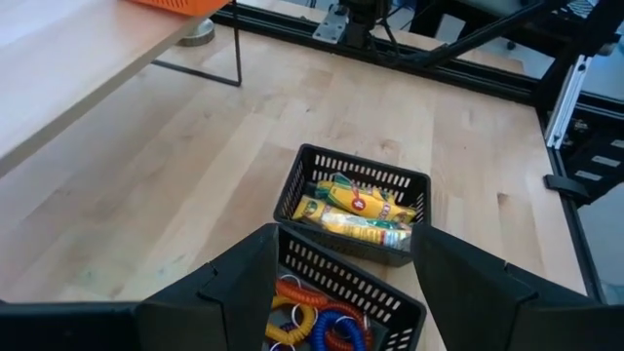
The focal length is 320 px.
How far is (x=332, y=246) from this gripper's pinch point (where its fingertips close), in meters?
0.221

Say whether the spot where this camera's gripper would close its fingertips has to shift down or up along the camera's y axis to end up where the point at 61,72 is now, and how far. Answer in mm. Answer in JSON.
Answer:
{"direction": "up", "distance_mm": 108}

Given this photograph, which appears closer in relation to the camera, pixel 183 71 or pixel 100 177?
pixel 100 177

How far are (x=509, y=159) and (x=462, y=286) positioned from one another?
19.22 inches

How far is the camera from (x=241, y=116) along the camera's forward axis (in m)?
0.475

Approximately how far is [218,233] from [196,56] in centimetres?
37.4

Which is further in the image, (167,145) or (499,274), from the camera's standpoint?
(167,145)

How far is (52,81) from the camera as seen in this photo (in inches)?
10.00

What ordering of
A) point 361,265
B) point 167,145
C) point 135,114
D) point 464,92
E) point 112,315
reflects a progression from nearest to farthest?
point 112,315 < point 361,265 < point 167,145 < point 135,114 < point 464,92

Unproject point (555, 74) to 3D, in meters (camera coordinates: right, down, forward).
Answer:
(0.415, -0.180, 0.539)

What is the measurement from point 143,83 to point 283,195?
34.3 centimetres

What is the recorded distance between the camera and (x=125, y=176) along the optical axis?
38.0cm

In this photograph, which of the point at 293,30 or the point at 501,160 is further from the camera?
the point at 293,30

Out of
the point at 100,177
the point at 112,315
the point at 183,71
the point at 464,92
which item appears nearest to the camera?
the point at 112,315

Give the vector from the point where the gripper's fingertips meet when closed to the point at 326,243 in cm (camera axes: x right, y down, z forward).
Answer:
(0.1, 4.6, 20.9)

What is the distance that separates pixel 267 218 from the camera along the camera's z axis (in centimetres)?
36.6

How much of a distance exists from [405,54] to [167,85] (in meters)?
0.449

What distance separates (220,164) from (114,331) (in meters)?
0.389

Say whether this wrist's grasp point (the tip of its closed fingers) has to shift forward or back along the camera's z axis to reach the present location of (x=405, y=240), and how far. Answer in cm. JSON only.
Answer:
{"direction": "forward", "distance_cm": 19.1}

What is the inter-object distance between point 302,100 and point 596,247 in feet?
1.464

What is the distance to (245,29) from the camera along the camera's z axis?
64.9 centimetres

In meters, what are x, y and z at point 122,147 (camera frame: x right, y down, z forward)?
(-0.251, -0.041, 0.410)

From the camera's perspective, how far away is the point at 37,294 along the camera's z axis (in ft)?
0.937

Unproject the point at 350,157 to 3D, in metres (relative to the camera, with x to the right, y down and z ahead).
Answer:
(0.042, -0.025, 0.370)

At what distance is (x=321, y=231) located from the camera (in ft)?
1.007

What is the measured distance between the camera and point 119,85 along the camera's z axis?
27.8 centimetres

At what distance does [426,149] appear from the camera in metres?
0.474
